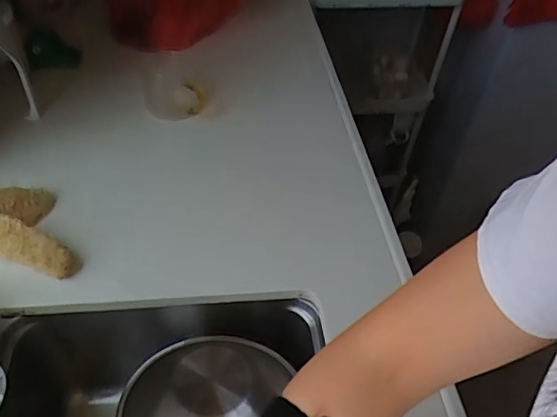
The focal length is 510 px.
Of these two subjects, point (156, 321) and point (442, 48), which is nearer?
point (156, 321)

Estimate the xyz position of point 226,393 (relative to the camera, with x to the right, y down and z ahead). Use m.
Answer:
(-0.067, 0.239, 0.651)

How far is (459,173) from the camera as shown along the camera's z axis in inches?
63.87

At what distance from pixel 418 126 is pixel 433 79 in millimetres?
149

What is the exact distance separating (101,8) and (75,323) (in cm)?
73.7

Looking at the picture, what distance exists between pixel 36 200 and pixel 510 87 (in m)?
1.237

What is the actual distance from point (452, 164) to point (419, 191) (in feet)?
0.419

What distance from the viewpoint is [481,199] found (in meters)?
1.713

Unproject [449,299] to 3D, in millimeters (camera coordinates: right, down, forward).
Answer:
(103, 55, 314)

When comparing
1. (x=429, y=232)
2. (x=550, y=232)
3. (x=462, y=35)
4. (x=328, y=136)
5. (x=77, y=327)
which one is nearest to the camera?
(x=550, y=232)

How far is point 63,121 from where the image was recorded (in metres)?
0.810

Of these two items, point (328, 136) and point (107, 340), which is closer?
point (107, 340)

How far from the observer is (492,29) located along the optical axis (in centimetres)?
130.9

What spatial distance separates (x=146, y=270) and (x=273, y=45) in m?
0.542

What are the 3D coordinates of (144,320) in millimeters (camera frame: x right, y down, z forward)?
(-159, 133, 593)

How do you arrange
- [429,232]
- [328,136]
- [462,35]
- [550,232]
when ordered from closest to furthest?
[550,232]
[328,136]
[462,35]
[429,232]

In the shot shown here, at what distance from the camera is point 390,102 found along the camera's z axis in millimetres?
1388

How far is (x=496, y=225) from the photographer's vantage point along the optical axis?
29.2 centimetres

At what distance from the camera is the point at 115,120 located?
82.1cm

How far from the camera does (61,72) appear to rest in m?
0.878

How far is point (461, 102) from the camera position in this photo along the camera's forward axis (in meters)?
1.450

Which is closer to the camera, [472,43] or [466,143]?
[472,43]

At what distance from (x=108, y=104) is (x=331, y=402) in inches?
25.35
